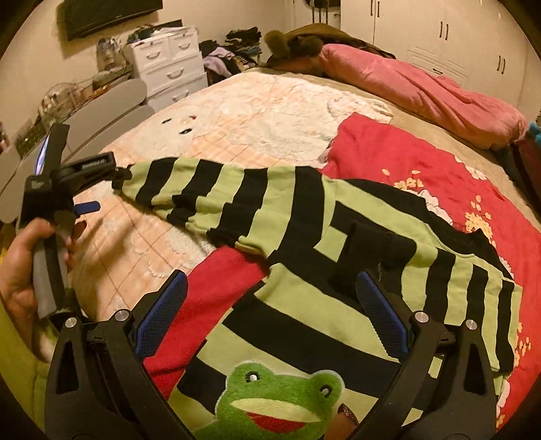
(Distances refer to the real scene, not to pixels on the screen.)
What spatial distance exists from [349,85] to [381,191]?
2.155ft

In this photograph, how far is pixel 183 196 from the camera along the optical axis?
0.283 m

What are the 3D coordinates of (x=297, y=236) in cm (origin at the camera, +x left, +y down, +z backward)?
(-3.2, 2.4, -24.3)

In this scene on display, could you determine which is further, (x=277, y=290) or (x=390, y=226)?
(x=390, y=226)

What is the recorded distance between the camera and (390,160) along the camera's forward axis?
34.0 centimetres

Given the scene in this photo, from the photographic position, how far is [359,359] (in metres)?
0.151

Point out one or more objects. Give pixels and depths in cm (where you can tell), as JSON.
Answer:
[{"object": "pink quilt", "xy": [405, 84], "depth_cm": 52.2}, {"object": "red flowered blanket", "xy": [439, 176], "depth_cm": 31.3}, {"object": "black TV", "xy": [108, 13]}]

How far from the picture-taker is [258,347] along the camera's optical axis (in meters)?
0.165

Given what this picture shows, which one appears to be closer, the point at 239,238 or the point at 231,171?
the point at 239,238

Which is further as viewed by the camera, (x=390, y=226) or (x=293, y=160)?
(x=293, y=160)

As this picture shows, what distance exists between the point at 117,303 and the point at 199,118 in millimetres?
485

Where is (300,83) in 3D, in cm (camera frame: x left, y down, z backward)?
(-11.5, -50.1, -67.4)

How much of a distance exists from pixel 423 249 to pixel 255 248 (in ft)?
0.687

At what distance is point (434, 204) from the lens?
27.9 centimetres

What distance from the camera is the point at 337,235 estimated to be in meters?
0.245

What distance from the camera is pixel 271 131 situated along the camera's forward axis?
0.430 m

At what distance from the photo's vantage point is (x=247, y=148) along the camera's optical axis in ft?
1.290

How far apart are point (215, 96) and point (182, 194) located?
49.2 centimetres
